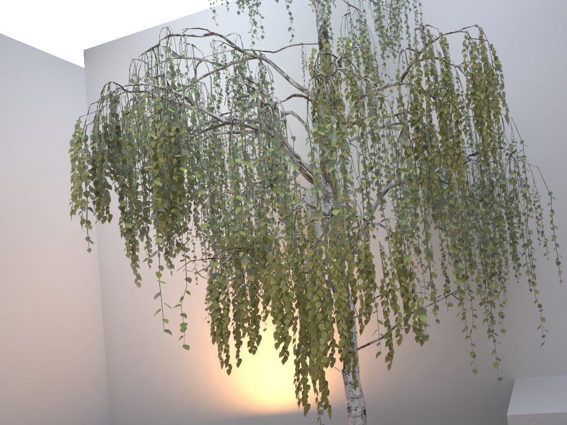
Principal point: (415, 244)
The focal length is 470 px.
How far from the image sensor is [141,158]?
1980 mm

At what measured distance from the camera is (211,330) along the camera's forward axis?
5.99 ft

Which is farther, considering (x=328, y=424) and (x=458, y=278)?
(x=328, y=424)

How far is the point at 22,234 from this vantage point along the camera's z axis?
3265 millimetres

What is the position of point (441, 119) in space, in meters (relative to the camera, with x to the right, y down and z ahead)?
(0.10, -0.52, 1.94)

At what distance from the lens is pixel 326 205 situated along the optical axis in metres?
2.61

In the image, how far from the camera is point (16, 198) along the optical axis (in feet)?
10.7

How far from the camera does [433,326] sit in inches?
119

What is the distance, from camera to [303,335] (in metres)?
1.62

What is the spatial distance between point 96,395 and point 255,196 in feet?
7.73

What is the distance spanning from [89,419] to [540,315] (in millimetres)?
3431

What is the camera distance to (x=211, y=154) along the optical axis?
2640 millimetres

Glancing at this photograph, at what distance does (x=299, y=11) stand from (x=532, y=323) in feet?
9.01

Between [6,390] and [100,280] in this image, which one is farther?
[100,280]

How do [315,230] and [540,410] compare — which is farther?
[315,230]

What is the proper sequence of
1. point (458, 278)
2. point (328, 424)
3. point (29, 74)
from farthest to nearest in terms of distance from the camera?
point (29, 74)
point (328, 424)
point (458, 278)

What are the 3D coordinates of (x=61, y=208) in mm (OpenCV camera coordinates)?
(-2704, -273, 3561)

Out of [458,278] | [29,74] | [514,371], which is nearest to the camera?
[458,278]

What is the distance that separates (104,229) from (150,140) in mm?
2553

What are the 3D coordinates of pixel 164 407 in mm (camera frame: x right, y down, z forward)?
(-1896, 1253, 3577)

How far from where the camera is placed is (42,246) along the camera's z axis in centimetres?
339

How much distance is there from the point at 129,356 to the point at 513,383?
9.77ft

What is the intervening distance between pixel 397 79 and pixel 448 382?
6.20 ft
